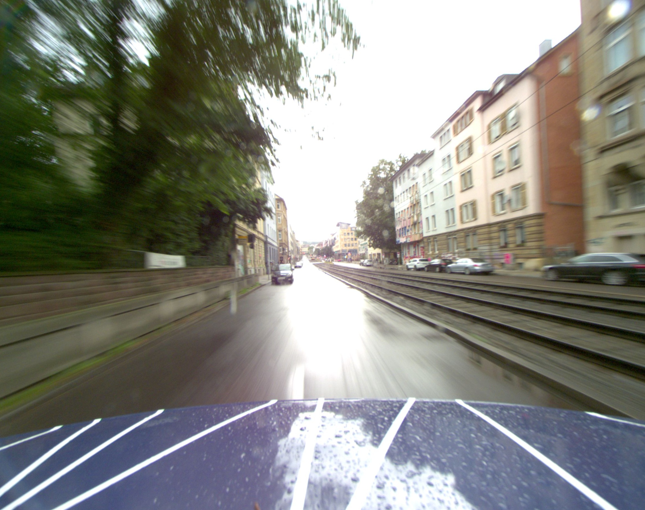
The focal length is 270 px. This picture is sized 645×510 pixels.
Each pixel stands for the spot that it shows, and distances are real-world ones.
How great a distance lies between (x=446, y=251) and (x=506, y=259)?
1031 centimetres

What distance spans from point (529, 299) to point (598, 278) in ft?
31.3

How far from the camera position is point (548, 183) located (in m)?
20.3

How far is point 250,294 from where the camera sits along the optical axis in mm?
14253

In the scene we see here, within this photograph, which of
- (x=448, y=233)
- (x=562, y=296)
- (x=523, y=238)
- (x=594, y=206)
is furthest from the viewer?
(x=448, y=233)

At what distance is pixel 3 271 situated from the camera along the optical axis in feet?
18.0

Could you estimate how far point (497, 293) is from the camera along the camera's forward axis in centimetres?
941

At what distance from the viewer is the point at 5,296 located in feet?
15.6

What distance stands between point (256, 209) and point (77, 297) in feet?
38.4

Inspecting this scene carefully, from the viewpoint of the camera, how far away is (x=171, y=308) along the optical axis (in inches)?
261

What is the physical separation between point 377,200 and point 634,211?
41.6 m

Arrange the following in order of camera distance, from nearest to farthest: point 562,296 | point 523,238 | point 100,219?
point 100,219
point 562,296
point 523,238

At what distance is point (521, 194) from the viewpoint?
2198cm

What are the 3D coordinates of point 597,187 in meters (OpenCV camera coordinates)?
(16.27, -3.96, 16.03)

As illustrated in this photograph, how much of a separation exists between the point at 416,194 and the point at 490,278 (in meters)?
33.6

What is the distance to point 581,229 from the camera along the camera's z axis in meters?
20.5

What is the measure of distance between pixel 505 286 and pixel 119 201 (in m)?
14.2

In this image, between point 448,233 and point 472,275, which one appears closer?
point 472,275

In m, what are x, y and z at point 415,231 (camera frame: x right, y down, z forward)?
(15.73, -3.91, 45.53)

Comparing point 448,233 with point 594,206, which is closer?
point 594,206

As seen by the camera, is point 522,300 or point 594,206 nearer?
point 522,300

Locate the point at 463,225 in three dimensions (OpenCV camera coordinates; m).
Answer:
(15.38, -3.16, 29.43)

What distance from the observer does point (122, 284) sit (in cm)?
776
